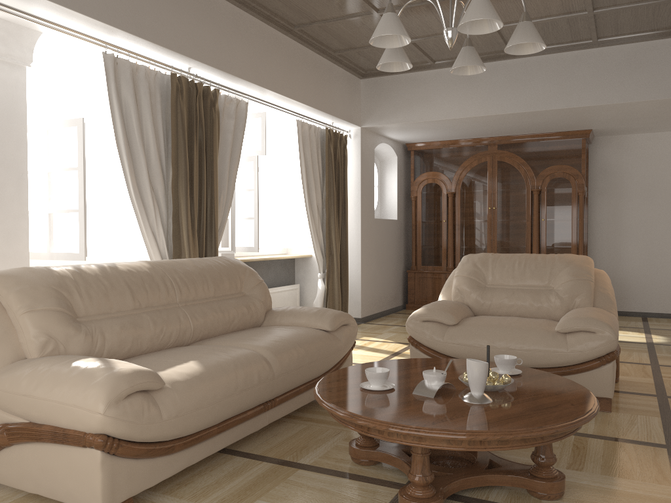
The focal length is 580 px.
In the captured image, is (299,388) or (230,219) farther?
(230,219)

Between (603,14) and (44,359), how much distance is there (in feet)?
16.2

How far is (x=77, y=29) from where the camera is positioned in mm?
3557

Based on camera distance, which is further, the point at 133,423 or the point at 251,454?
the point at 251,454

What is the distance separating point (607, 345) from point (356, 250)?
3.78m

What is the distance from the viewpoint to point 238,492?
7.72ft

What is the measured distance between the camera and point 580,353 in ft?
11.2

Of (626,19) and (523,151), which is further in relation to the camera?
(523,151)

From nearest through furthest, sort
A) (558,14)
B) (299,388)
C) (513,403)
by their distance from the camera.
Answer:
(513,403)
(299,388)
(558,14)

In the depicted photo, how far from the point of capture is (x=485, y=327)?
3.72 m

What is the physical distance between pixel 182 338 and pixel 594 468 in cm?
208

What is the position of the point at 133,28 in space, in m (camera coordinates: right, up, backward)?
(-1.27, 1.40, -3.65)

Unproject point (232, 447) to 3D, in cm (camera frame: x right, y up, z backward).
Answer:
(-50, -96, -286)

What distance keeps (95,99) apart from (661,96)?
5.02 metres

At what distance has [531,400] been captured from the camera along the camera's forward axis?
89.3 inches

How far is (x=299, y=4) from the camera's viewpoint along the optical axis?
15.4 ft

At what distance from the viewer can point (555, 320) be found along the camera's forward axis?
401cm

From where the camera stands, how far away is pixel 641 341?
563 cm

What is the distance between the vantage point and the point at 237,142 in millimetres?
4931

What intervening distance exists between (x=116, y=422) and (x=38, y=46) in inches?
117

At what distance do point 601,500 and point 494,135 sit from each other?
5781 millimetres

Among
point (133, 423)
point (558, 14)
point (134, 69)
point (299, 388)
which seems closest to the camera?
point (133, 423)

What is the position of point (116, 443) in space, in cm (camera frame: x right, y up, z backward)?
(-76, -67, -203)
